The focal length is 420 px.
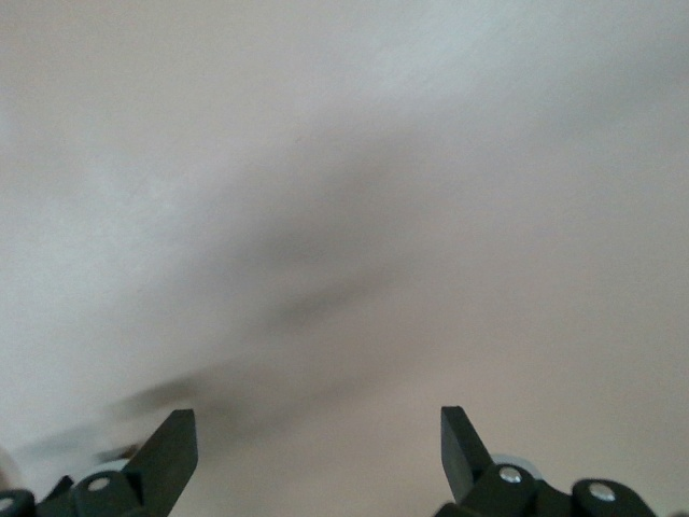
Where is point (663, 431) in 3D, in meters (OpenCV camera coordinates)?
(0.356, 0.193, 0.464)

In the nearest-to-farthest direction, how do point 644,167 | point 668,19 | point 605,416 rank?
point 668,19 → point 644,167 → point 605,416

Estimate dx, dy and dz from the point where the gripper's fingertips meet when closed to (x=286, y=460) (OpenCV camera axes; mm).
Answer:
(-67, 199, 373)

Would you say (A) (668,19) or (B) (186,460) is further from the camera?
(A) (668,19)

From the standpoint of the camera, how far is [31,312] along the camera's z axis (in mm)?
494

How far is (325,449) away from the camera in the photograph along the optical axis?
1.719ft

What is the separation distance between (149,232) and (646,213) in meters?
0.490

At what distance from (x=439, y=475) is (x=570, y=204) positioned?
1.175 ft

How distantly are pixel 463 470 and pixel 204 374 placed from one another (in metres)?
0.439

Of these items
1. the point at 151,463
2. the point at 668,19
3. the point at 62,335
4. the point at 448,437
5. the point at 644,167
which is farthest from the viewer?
the point at 62,335

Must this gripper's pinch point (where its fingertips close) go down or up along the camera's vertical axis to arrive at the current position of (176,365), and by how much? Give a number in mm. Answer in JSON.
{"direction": "down", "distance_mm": 67}

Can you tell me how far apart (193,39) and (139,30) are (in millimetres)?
50

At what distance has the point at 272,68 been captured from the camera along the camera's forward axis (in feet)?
1.208

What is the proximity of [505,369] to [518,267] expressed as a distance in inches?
4.79

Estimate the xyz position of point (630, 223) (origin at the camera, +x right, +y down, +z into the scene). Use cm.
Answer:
(26.4, -3.4, 38.5)

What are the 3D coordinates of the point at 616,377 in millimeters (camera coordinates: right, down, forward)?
(291, 127, 446)

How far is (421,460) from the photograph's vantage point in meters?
0.514

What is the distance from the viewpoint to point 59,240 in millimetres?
455

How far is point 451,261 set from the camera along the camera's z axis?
0.418m

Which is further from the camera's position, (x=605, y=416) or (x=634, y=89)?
(x=605, y=416)

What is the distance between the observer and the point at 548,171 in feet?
1.234

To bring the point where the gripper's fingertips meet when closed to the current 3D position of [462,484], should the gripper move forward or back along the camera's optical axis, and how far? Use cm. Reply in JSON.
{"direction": "back", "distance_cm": 3.9}

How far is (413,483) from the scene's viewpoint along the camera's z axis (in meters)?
0.528

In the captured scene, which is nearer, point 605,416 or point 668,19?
point 668,19

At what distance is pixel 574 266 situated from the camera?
407 mm

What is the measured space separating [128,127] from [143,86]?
0.141 feet

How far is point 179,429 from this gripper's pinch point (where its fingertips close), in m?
0.053
